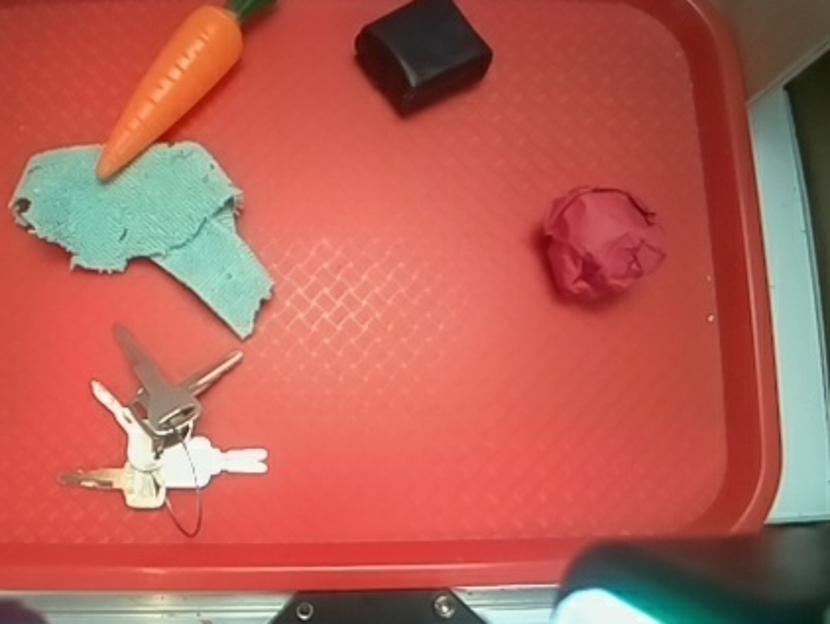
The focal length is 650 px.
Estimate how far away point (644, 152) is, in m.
0.309
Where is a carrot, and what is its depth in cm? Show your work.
Position in the image: (181, 73)
Edge pixels: (164, 50), (207, 93)
Span in pixels = sqrt((207 - 164)**2 + (93 - 50)**2) = 61 px
True span ~ 2.7 cm
Depth = focal length * true span / span in pixels = 650 * 2.7 / 61 = 28.8 cm
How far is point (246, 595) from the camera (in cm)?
28.6
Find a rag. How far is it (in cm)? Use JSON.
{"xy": [144, 219], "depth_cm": 29.2}
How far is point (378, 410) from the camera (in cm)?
29.5
